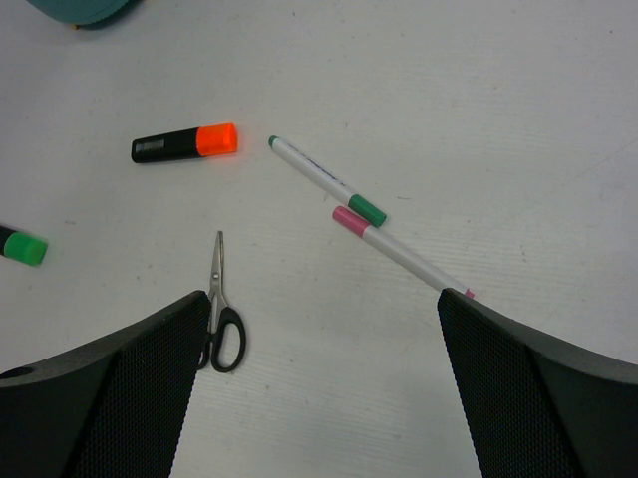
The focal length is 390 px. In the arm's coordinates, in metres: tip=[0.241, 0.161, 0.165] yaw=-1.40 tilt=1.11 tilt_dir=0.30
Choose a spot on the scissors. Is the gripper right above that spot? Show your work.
Scissors: at (224, 316)
Spot straight below the gripper: (378, 311)
Error right in the picture ≈ -0.124 m
Error up in the picture ≈ -0.003 m
Picture right, in the arm's axes = (cos(yaw), sin(yaw)) = (cos(-1.40), sin(-1.40)) = (0.170, -0.985)
Picture up, in the arm's axes = (-sin(yaw), cos(yaw)) = (0.985, 0.170)
Move = error right * picture right + error up * picture up = -0.124 * (0.170, -0.985) + (-0.003) * (0.985, 0.170) = (-0.024, 0.122) m
New position = tip + move = (0.241, 0.161) + (-0.024, 0.122) = (0.217, 0.283) m
Distance to move = sqrt((-0.024)^2 + 0.122^2) = 0.124 m
Lined up (within 0.02 m)? 0.124 >= 0.02, so no
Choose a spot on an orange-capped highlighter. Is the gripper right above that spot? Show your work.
Orange-capped highlighter: at (202, 141)
Spot straight below the gripper: (378, 311)
Error right in the picture ≈ -0.147 m
Error up in the picture ≈ 0.147 m
Picture right, in the arm's axes = (cos(yaw), sin(yaw)) = (cos(-1.40), sin(-1.40)) = (0.170, -0.985)
Picture up, in the arm's axes = (-sin(yaw), cos(yaw)) = (0.985, 0.170)
Move = error right * picture right + error up * picture up = -0.147 * (0.170, -0.985) + 0.147 * (0.985, 0.170) = (0.120, 0.170) m
New position = tip + move = (0.241, 0.161) + (0.120, 0.170) = (0.361, 0.331) m
Distance to move = sqrt(0.120^2 + 0.170^2) = 0.208 m
Lined up (within 0.02 m)? 0.208 >= 0.02, so no
